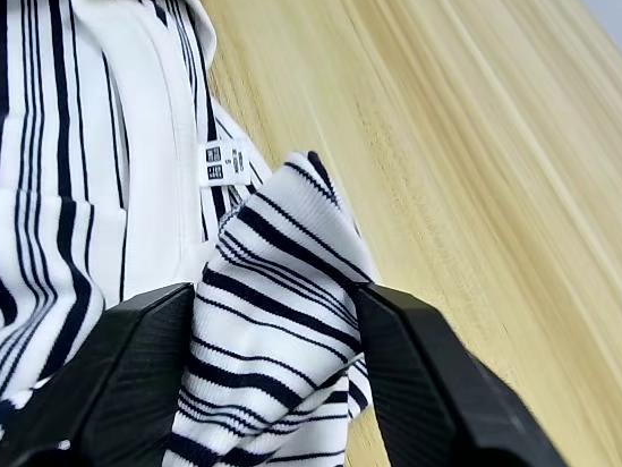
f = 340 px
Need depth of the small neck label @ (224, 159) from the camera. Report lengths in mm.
136 millimeters
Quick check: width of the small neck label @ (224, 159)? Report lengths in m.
0.020 meters
